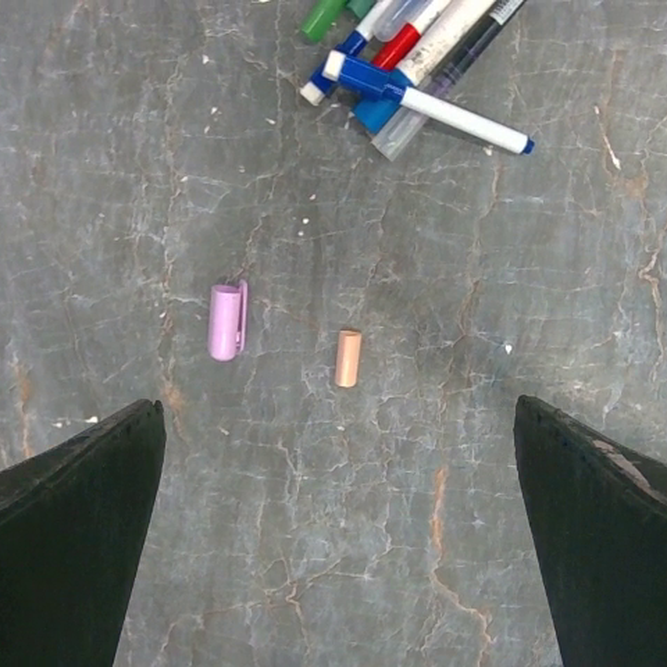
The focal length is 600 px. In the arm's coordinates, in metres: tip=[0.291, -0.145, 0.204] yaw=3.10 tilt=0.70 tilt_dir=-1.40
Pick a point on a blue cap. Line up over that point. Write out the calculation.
Blue cap: pixel (377, 107)
Spot straight below the gripper: (398, 301)
Offset right in the picture ≈ -0.010 m
Offset up in the picture ≈ 0.100 m
Picture right, in the arm's axes = (cos(yaw), sin(yaw)) = (cos(3.10), sin(3.10)) = (-0.999, 0.042)
Picture up, in the arm's axes = (-sin(yaw), cos(yaw)) = (-0.042, -0.999)
Move = offset right · picture right + offset up · picture up = -0.010 · (-0.999, 0.042) + 0.100 · (-0.042, -0.999) = (0.006, -0.100) m
Target = tip + move = (0.291, -0.145) + (0.006, -0.100) = (0.297, -0.245) m
Length of the move = √(0.006² + (-0.100)²) = 0.100 m
Lined up before moving (within 0.02 m)? 0.100 ≥ 0.02, so no
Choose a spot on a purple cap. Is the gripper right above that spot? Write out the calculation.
Purple cap: pixel (229, 298)
Spot straight below the gripper: (398, 301)
Offset right in the picture ≈ -0.089 m
Offset up in the picture ≈ 0.002 m
Picture right, in the arm's axes = (cos(yaw), sin(yaw)) = (cos(3.10), sin(3.10)) = (-0.999, 0.042)
Picture up, in the arm's axes = (-sin(yaw), cos(yaw)) = (-0.042, -0.999)
Move = offset right · picture right + offset up · picture up = -0.089 · (-0.999, 0.042) + 0.002 · (-0.042, -0.999) = (0.089, -0.006) m
Target = tip + move = (0.291, -0.145) + (0.089, -0.006) = (0.380, -0.151) m
Length of the move = √(0.089² + (-0.006)²) = 0.089 m
Lined up (within 0.02 m)? 0.089 ≥ 0.02, so no
